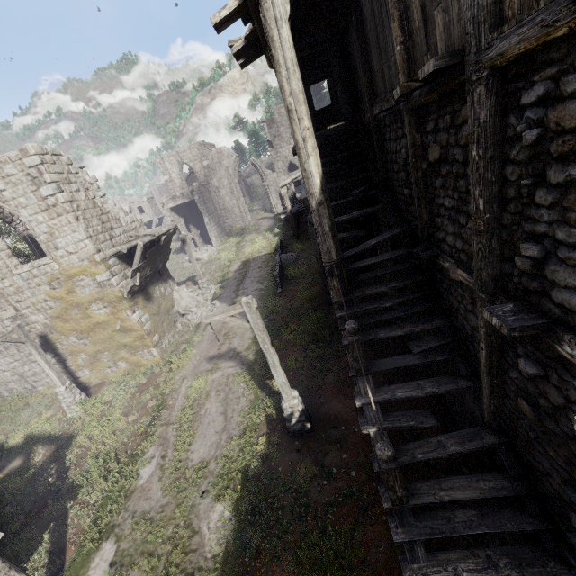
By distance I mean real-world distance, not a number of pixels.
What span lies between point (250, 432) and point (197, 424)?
2.37m

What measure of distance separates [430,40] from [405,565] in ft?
26.6

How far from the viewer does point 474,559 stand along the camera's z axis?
4461mm

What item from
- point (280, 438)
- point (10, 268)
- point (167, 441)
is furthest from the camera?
point (10, 268)

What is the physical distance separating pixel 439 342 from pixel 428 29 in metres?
5.36

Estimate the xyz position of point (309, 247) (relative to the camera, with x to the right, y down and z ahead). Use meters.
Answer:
(1.72, -3.25, 23.38)

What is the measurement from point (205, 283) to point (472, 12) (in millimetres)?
20584

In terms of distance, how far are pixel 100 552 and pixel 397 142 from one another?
42.6ft

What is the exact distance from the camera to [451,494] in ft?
15.7

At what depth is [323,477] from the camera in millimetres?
7773

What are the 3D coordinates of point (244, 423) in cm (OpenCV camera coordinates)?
(-154, 479, 1018)

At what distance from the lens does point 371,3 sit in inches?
233

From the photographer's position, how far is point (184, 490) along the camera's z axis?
28.3ft

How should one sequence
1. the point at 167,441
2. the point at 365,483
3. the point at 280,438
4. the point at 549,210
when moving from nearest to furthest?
the point at 549,210, the point at 365,483, the point at 280,438, the point at 167,441

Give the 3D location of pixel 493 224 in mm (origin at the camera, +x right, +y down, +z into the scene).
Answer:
(2593, -800, 3631)

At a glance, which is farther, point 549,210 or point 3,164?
point 3,164

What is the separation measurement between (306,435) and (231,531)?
309 centimetres

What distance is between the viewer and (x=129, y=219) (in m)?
17.2

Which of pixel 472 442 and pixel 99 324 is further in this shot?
pixel 99 324

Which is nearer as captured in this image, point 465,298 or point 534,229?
point 534,229

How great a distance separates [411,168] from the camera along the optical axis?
5836 millimetres

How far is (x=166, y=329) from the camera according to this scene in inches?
681

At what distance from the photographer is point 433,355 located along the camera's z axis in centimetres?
598
